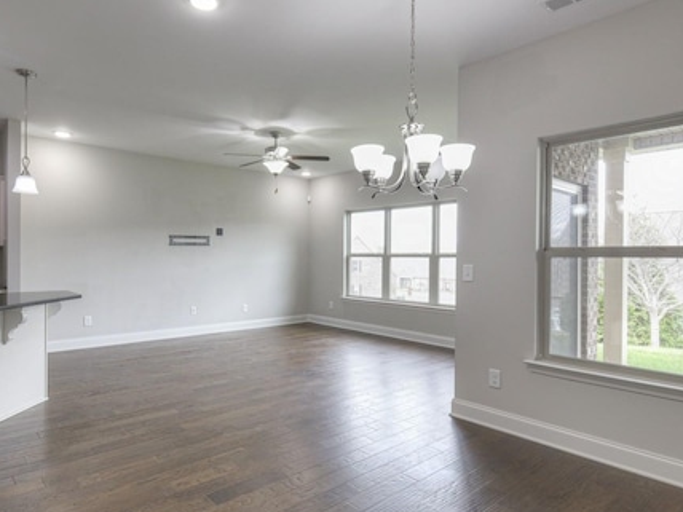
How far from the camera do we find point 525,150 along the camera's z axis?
3.36 meters

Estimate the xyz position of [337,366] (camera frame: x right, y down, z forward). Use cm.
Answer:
(-7, 134, 539)

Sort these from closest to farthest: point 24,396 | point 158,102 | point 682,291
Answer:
point 682,291
point 24,396
point 158,102

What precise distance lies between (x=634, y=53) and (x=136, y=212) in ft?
20.2

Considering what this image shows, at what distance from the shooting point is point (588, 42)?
3.09m

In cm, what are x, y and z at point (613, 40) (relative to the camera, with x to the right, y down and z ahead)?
(174, -139, 299)

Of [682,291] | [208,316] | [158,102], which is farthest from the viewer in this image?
[208,316]

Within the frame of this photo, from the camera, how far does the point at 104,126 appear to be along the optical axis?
5.20m

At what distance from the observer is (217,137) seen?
5.75m

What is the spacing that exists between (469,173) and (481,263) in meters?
0.74

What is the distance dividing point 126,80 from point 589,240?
13.1 feet

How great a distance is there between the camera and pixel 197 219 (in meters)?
7.25

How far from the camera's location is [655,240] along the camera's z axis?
2.94 meters

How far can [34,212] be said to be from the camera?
556 centimetres

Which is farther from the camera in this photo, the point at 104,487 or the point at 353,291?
the point at 353,291

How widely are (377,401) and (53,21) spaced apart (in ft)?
12.8

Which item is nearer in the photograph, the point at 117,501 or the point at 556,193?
the point at 117,501

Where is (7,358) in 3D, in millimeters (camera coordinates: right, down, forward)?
(-2745, 836, 3464)

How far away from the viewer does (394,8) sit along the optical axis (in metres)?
2.83

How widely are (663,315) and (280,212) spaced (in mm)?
6487

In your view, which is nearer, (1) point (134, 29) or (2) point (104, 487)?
(2) point (104, 487)

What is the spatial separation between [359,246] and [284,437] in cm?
530

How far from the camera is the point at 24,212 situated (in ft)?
18.0
